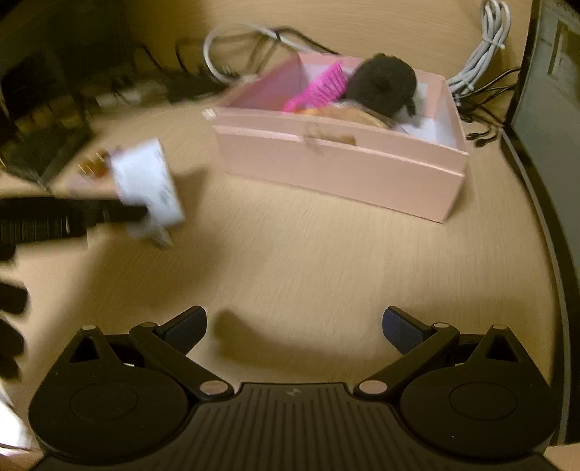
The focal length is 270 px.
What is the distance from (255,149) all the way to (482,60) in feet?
1.03

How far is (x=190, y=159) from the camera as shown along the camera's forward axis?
0.27 metres

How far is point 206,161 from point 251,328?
0.18 m

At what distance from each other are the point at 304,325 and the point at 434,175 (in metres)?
0.13

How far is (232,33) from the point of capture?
0.33 metres

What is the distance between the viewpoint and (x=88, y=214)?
12.0 centimetres

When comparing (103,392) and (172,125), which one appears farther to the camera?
(172,125)

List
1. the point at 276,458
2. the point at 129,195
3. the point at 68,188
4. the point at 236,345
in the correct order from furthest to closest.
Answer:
the point at 68,188 > the point at 129,195 > the point at 236,345 > the point at 276,458

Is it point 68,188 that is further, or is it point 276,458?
point 68,188

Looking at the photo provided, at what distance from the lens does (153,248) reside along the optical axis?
198 mm

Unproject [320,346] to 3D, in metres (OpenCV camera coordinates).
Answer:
(0.015, 0.059, 0.148)

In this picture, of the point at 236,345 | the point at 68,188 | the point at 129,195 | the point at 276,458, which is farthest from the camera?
the point at 68,188

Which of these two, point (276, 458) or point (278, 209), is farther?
point (278, 209)

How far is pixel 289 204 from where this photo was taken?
21.4 centimetres

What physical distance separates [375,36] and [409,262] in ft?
1.06

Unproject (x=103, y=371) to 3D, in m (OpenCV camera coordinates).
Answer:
(-0.049, 0.033, 0.051)

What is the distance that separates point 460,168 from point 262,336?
0.545 feet

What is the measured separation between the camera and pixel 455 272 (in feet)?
0.55

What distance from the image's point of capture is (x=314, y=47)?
1.049 feet

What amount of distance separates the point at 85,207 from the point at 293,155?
0.486ft

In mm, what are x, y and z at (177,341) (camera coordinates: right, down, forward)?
(-47, 39, 96)

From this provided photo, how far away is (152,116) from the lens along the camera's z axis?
0.36 metres

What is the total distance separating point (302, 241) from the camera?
19.2 cm
